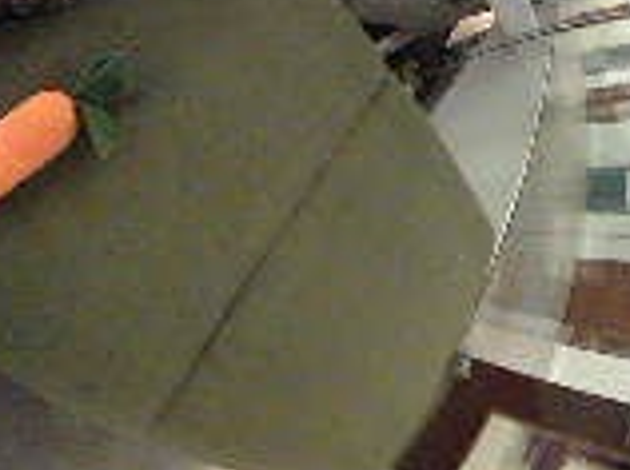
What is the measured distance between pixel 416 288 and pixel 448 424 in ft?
3.998

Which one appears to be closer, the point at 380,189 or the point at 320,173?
the point at 320,173

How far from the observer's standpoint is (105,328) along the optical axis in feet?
0.919

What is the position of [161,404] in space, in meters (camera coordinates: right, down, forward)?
(-0.193, 0.214, 0.313)

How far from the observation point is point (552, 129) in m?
2.282

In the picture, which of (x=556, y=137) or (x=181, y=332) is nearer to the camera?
(x=181, y=332)

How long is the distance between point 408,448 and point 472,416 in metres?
0.373

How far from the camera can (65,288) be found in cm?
25.6

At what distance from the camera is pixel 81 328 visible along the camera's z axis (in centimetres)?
26.5

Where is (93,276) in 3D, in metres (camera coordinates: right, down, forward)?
(-0.243, 0.045, 0.274)

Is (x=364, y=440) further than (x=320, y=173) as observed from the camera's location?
Yes

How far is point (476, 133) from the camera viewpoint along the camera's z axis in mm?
2876

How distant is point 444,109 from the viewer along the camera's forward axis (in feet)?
12.395

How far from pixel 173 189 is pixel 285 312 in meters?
0.221

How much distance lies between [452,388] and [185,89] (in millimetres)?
1742

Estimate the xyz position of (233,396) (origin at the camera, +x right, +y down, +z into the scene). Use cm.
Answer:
(-11.1, 22.2, 36.6)

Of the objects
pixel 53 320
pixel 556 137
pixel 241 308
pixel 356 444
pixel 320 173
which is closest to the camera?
pixel 53 320

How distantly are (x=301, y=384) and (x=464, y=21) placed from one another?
7023 millimetres

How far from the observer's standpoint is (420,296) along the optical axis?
57.5cm

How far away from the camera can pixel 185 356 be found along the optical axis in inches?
13.08

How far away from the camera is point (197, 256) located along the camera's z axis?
0.340 m

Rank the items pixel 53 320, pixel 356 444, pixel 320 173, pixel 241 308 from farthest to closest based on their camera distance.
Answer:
pixel 356 444 → pixel 320 173 → pixel 241 308 → pixel 53 320

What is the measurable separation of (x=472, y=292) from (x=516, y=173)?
2.028m
